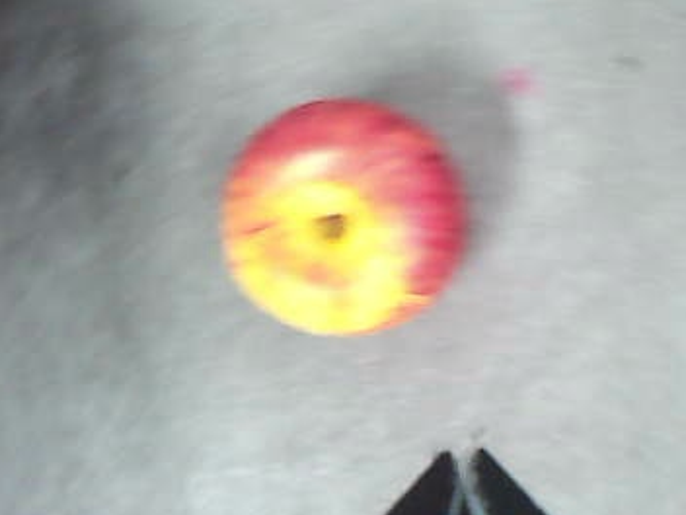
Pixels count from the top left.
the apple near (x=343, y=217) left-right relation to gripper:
left
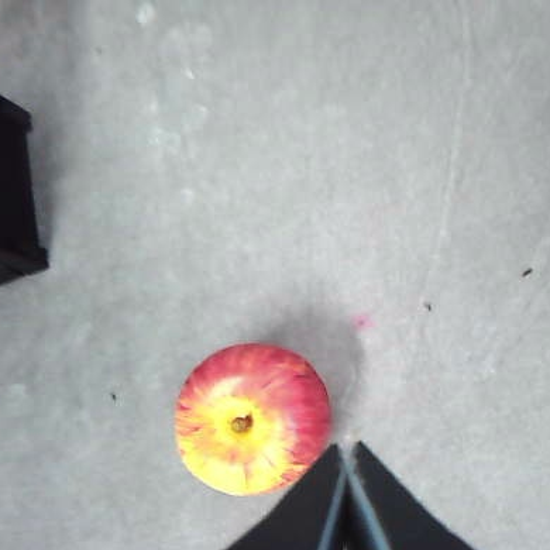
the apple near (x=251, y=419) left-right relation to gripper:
left
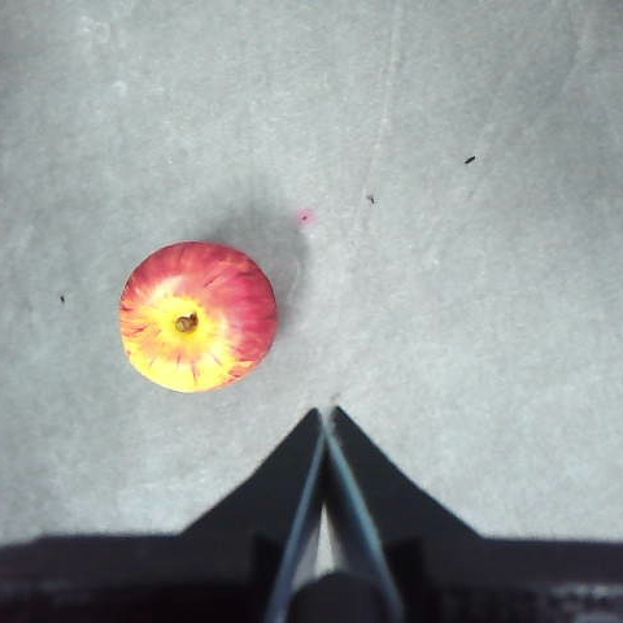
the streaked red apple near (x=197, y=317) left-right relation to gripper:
left
